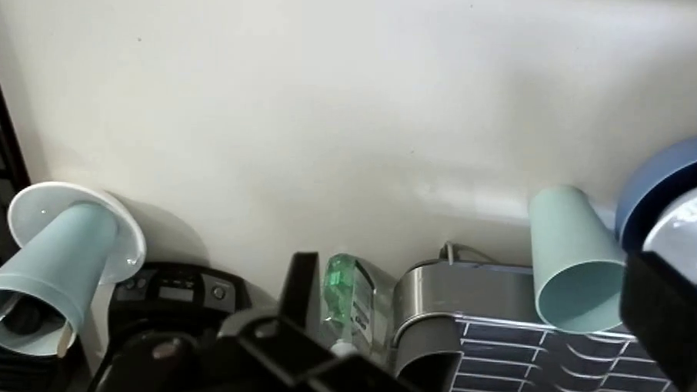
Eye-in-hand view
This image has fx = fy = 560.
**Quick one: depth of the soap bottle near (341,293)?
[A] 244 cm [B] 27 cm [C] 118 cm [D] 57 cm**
D

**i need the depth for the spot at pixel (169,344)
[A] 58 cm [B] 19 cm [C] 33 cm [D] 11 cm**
D

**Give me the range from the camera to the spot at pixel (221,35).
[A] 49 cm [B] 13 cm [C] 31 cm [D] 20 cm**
A

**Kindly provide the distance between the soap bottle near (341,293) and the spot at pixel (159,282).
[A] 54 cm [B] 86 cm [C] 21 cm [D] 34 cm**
C

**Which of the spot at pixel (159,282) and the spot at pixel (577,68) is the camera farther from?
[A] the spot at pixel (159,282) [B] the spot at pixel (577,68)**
A

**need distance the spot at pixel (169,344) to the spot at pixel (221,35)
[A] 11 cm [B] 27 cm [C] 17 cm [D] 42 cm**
D

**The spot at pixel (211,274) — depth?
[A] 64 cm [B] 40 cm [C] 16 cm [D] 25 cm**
A

